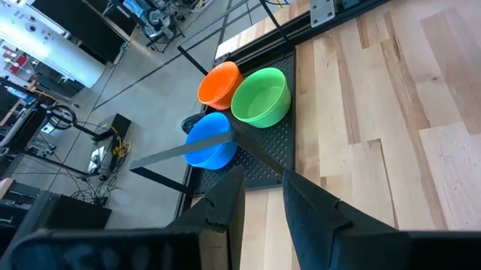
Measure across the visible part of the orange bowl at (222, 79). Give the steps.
Real size ≈ 11.8 cm
Edges: (210, 106), (231, 61)
Size in the image = √((231 − 210)² + (106 − 61)²) = 50 px
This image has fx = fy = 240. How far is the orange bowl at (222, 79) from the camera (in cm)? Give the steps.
Distance from the camera = focal length × real size ÷ size in the image = 240 × 11.8 ÷ 50 = 56.6 cm
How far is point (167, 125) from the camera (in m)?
2.644
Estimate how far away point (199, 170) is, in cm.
53.4
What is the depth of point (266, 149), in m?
0.448
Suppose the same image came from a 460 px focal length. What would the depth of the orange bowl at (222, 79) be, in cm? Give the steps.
Distance from the camera = focal length × real size ÷ size in the image = 460 × 11.8 ÷ 50 = 108.6 cm
